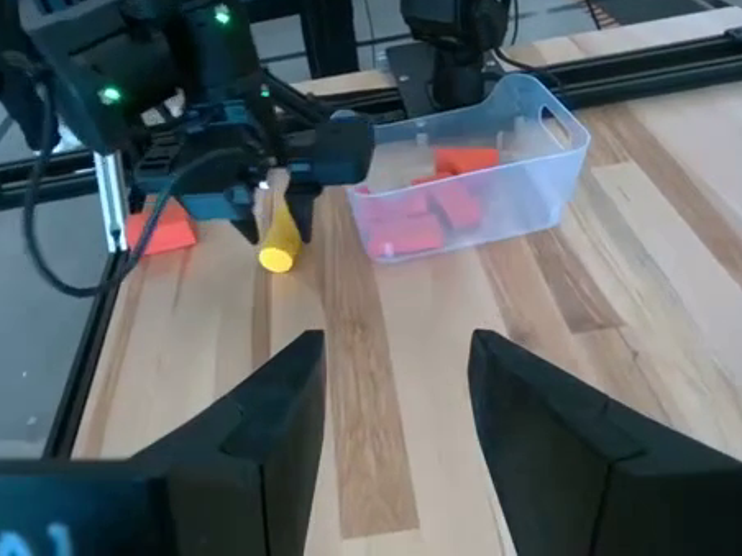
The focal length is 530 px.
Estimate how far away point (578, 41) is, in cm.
67.7
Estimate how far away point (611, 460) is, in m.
0.058
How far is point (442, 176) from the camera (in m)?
0.497
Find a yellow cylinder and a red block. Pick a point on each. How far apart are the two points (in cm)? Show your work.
Yellow cylinder: pixel (281, 245), depth ≈ 45.5 cm
Red block: pixel (401, 235), depth ≈ 43.4 cm
Gap in the image plane ≈ 10.0 cm
Depth gap = 45.5 - 43.4 = 2.1 cm
Total distance = √(gap in the image plane² + depth gap²) = √(10.0² + 2.1²) = 10.2 cm
